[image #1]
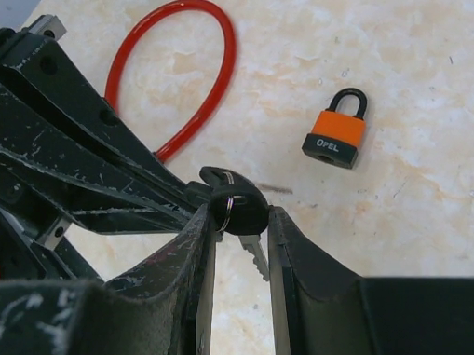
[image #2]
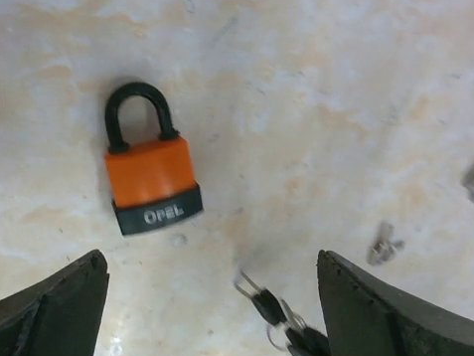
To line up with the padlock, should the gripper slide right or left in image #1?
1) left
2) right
2
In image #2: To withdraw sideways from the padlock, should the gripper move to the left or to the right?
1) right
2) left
1
